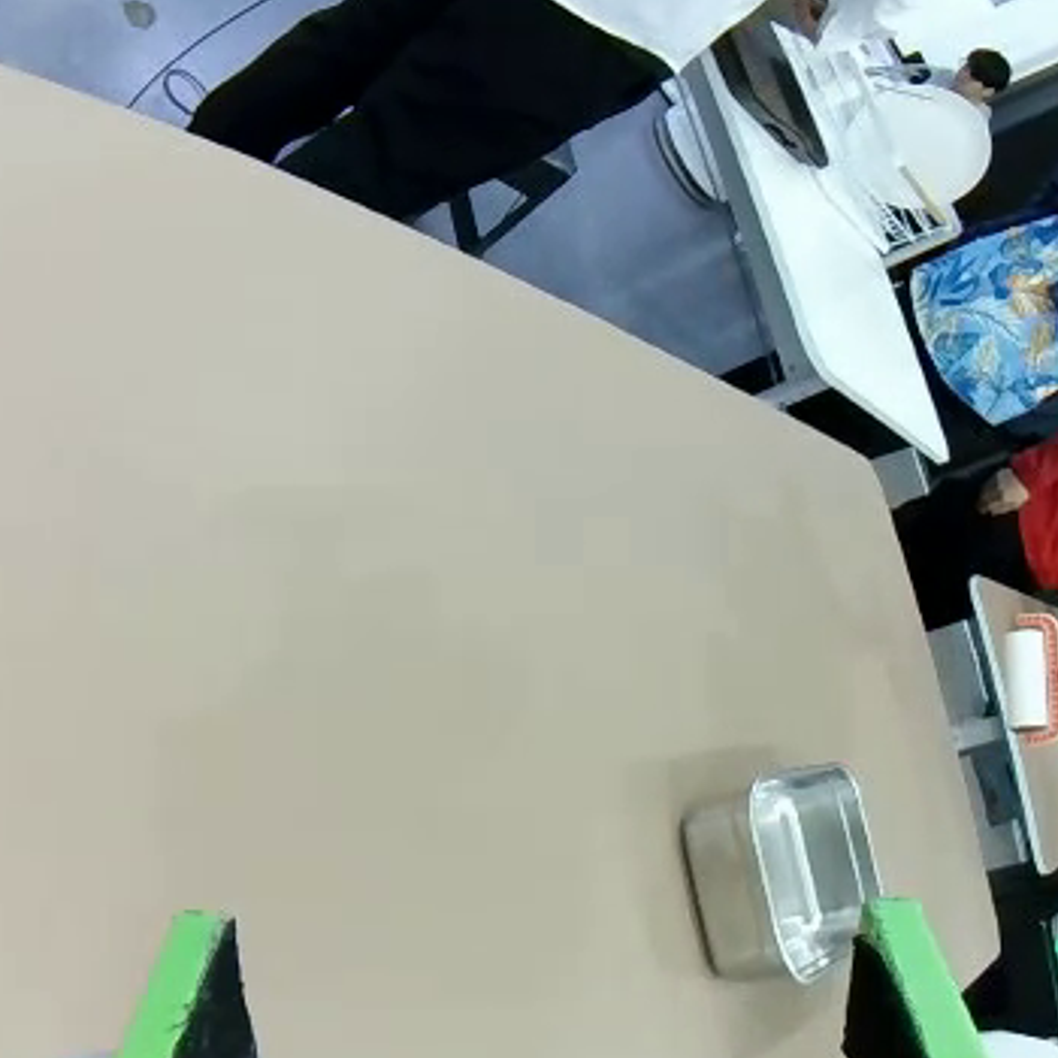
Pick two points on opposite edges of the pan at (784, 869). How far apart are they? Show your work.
Real span ≈ 12.4 cm
Edge pixels: (760, 777), (805, 981)
Span in pixels = sqrt((805 - 760)^2 + (981 - 777)^2) = 209 px
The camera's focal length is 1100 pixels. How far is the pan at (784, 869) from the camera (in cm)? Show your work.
Distance from the camera = focal length * real span / span in pixels = 1100 * 12.4 / 209 = 65.3 cm
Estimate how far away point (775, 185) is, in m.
1.353
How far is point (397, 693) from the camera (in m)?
0.495
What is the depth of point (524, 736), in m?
0.563
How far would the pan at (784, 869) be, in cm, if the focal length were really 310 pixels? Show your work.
Distance from the camera = focal length * real span / span in pixels = 310 * 12.4 / 209 = 18.4 cm
